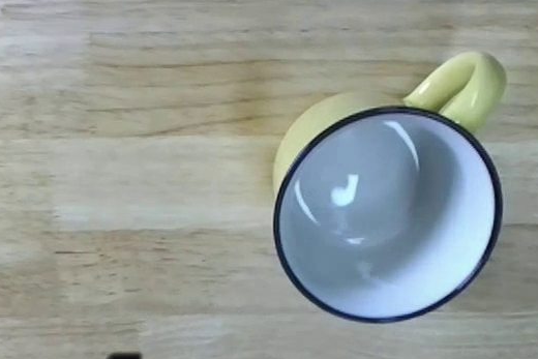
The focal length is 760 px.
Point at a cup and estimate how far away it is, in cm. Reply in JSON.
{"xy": [386, 177], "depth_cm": 39.6}
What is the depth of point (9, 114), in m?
0.391
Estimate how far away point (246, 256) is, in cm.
42.1
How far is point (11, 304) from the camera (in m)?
0.432
